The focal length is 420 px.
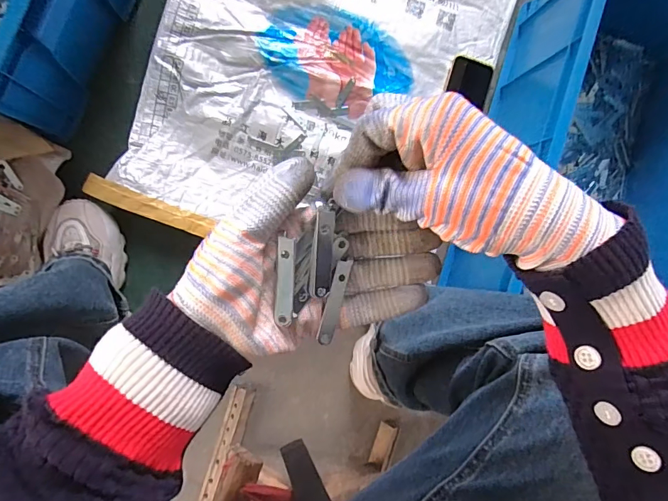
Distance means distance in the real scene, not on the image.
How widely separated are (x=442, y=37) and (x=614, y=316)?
0.647 meters

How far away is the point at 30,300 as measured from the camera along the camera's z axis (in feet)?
1.240

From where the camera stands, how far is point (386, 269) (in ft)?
0.797

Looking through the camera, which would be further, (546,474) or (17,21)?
(17,21)

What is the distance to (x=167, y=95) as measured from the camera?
63.1 centimetres

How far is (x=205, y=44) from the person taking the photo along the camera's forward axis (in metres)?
0.641

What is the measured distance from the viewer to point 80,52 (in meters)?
0.543

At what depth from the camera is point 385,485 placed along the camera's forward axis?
0.402m

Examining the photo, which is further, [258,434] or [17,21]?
[258,434]

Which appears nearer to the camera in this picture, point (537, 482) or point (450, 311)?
point (537, 482)

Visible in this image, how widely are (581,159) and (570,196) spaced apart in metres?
0.655

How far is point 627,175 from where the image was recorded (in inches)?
29.55

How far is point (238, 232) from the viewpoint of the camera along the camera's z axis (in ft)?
0.660

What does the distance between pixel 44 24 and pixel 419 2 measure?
54.8cm

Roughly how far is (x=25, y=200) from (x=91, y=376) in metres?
0.578

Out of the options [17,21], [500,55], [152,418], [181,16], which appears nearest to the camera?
[152,418]

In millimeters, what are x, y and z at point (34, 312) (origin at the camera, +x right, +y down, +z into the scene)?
(-277, 58, 378)

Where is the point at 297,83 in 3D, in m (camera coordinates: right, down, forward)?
(-0.058, -0.266, 0.666)

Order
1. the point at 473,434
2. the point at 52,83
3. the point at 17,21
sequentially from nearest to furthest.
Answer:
the point at 473,434 < the point at 17,21 < the point at 52,83

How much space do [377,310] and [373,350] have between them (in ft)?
1.125

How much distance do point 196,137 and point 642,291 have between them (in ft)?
1.996

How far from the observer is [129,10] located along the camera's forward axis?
61.2cm

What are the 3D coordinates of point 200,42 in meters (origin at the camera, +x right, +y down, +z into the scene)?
(-0.206, -0.321, 0.639)
